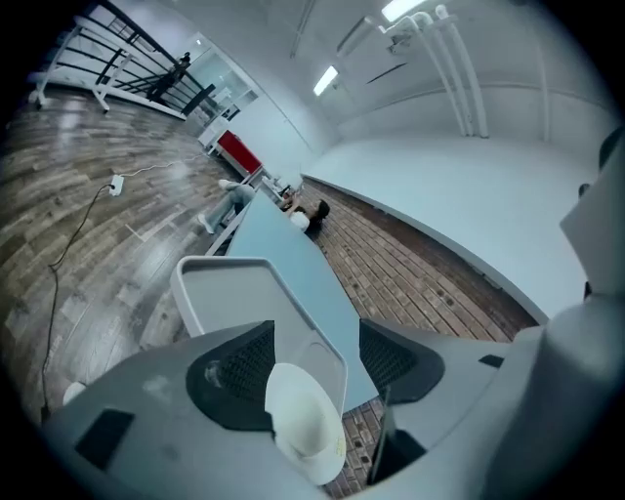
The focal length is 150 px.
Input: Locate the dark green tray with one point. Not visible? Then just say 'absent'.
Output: absent
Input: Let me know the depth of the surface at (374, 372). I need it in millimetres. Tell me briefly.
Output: About 70 mm.
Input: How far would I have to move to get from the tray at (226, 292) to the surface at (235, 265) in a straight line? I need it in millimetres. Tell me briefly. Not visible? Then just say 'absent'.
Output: Straight line: 69 mm.
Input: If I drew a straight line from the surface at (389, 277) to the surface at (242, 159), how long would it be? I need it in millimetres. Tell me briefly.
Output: My estimate is 3853 mm.
